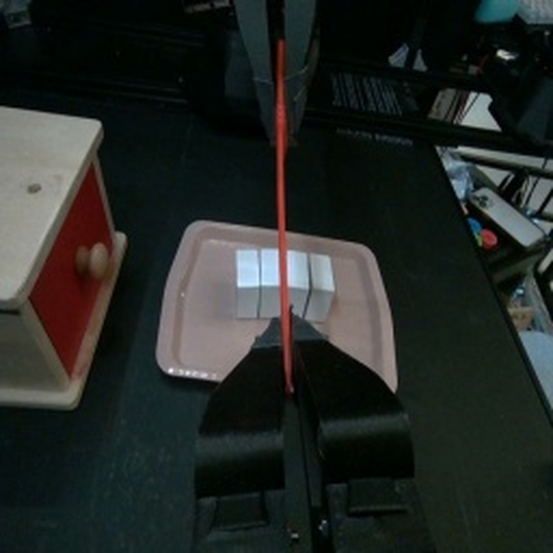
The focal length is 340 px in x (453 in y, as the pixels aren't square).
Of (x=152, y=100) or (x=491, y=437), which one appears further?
(x=152, y=100)

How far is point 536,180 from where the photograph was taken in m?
0.758

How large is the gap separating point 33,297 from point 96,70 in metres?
0.429

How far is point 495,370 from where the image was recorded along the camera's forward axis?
324 millimetres

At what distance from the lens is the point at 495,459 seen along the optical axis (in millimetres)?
279

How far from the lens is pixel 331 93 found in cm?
56.2

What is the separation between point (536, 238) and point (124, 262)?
0.750 metres

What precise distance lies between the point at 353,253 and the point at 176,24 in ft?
1.681

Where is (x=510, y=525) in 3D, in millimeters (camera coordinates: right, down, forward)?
(177, 140, 254)

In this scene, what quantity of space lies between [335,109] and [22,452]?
1.578 feet

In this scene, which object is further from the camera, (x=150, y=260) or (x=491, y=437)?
(x=150, y=260)

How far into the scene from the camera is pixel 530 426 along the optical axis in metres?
0.298

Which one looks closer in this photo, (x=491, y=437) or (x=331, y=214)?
(x=491, y=437)

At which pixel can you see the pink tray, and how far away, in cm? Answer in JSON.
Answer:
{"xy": [195, 325], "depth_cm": 31.1}

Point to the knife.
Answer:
(281, 195)

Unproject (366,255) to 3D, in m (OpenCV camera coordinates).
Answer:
(0.095, -0.019, 0.365)

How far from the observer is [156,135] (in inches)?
17.98

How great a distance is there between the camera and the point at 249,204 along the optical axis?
40.6 cm

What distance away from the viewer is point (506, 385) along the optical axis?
1.041 ft
